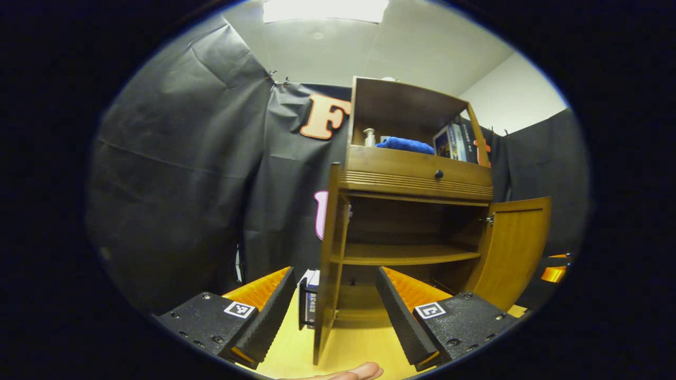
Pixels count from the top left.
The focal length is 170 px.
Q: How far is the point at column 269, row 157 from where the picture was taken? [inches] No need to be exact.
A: The depth is 28 inches.
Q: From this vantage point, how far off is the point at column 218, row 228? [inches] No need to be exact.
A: The depth is 18 inches.
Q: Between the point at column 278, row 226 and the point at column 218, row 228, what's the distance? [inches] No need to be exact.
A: Straight line: 11 inches.
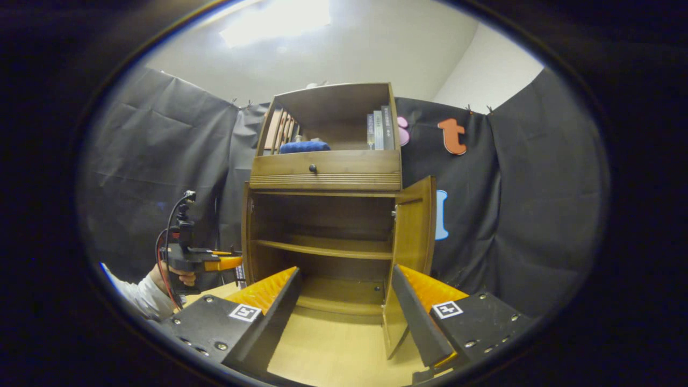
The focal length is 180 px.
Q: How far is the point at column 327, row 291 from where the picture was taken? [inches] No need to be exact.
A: The depth is 28 inches.
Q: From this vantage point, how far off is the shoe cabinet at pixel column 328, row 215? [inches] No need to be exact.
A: The depth is 35 inches.
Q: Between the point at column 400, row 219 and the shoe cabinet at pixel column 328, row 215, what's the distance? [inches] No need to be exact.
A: Straight line: 20 inches.
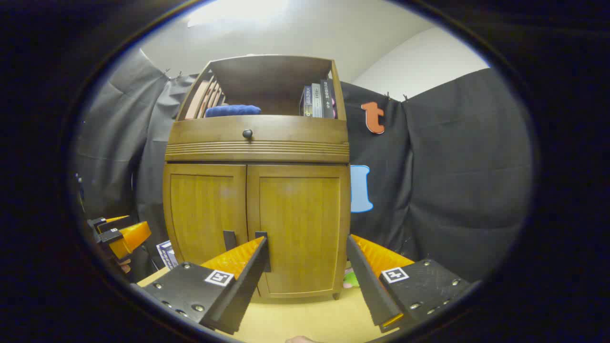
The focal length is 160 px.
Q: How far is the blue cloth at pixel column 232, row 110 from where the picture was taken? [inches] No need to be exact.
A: The depth is 15 inches.
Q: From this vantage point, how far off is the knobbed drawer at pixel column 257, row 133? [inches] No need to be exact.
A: The depth is 15 inches.
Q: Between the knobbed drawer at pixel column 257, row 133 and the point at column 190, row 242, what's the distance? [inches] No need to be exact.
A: Straight line: 16 inches.
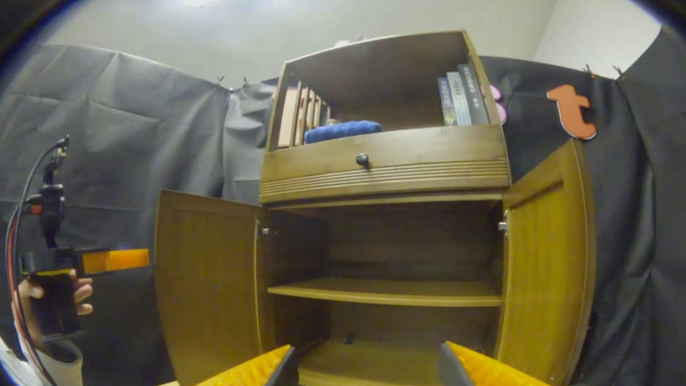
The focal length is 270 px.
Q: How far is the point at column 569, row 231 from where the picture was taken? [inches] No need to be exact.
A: The depth is 7 inches.
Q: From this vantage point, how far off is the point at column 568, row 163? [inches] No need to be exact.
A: The depth is 7 inches.
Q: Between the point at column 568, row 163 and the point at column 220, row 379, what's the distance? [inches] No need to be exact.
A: Straight line: 12 inches.
